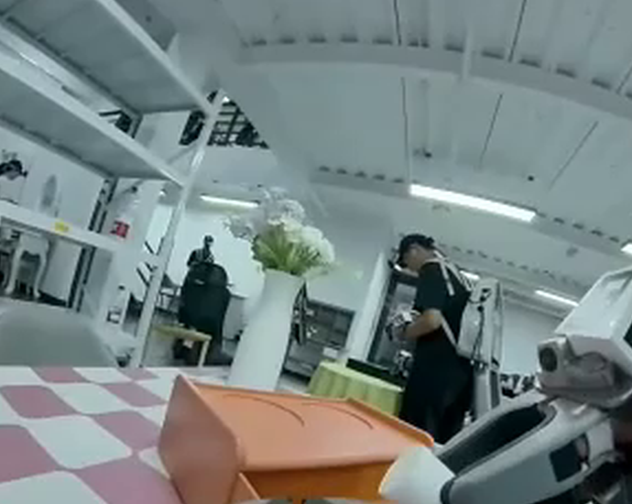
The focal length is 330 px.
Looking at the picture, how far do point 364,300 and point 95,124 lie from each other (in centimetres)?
369.8

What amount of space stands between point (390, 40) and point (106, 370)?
2.564 meters

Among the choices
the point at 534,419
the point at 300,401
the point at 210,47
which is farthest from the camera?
the point at 210,47

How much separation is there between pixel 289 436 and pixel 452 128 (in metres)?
3.072

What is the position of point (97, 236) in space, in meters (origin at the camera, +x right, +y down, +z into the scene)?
(-0.874, -0.098, 1.217)

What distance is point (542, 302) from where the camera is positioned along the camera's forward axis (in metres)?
4.411

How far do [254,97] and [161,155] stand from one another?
130.6 cm

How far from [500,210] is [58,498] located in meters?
3.384

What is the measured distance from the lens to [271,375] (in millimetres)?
581

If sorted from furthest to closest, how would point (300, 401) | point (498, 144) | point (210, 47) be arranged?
point (498, 144), point (210, 47), point (300, 401)

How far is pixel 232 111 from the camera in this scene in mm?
4945

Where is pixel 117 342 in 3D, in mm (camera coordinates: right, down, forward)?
(-890, 371, 1304)

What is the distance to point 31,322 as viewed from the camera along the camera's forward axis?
56.0 centimetres

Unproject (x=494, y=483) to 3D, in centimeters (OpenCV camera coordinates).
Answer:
(9.9, 11.7, 13.8)

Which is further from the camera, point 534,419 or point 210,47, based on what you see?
point 210,47

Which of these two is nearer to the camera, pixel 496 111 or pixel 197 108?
pixel 197 108

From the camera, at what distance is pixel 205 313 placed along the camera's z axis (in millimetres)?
2319

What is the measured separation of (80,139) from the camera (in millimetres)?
1309

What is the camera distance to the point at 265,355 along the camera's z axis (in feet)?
1.887

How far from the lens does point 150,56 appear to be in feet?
4.352

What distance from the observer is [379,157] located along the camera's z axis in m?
3.674

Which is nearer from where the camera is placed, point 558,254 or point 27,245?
point 27,245

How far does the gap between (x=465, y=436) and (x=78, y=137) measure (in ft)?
5.578
